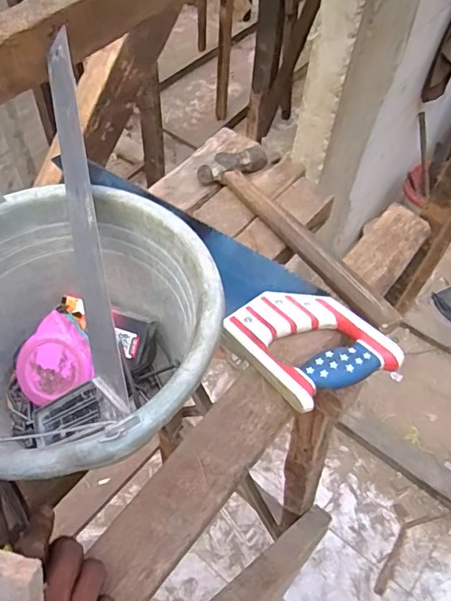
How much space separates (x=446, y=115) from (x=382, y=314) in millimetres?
2143

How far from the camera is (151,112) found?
1.51 m

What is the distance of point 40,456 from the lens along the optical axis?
289 mm

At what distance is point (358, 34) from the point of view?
1.21 meters

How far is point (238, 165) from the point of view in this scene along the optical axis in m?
0.65

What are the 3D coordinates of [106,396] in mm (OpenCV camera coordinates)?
(-86, 69, 345)

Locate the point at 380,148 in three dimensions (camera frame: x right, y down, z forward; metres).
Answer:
(0.624, -0.615, 2.050)

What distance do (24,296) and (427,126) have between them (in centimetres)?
222.7

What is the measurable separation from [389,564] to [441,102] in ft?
6.23

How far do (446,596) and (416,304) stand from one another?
122.7cm

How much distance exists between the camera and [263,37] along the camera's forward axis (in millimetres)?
1862

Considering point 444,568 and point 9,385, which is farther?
point 444,568

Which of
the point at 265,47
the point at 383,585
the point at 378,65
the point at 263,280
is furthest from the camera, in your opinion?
the point at 265,47

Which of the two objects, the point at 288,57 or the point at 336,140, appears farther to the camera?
the point at 288,57

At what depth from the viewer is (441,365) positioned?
218.8 centimetres

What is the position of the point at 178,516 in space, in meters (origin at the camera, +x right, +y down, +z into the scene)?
(-0.041, 0.186, 0.411)

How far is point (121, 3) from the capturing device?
1.644 ft

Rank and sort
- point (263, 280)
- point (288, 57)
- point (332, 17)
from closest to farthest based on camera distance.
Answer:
point (263, 280) < point (332, 17) < point (288, 57)

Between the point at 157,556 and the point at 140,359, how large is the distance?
171mm

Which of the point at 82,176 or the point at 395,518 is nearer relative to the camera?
the point at 82,176

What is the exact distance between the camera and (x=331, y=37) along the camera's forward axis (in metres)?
1.25

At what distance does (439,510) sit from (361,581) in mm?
407

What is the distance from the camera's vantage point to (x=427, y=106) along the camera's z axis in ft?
7.11
